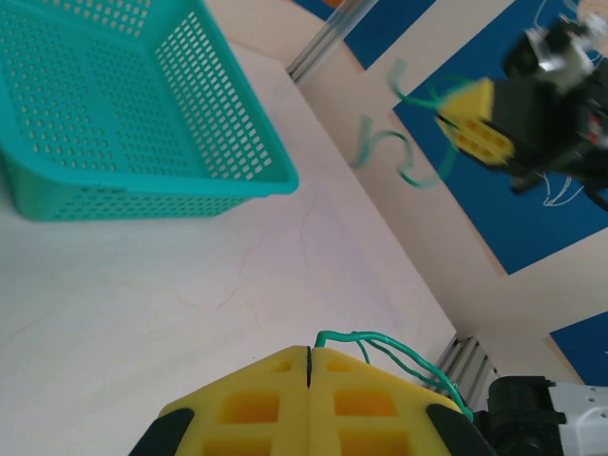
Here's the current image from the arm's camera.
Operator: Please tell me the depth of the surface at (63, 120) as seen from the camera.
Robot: ~35.7 centimetres
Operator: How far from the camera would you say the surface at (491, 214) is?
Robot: ~71.8 centimetres
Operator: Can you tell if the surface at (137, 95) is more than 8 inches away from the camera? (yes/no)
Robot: Yes
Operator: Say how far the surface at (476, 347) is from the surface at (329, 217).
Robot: ~41.4 centimetres
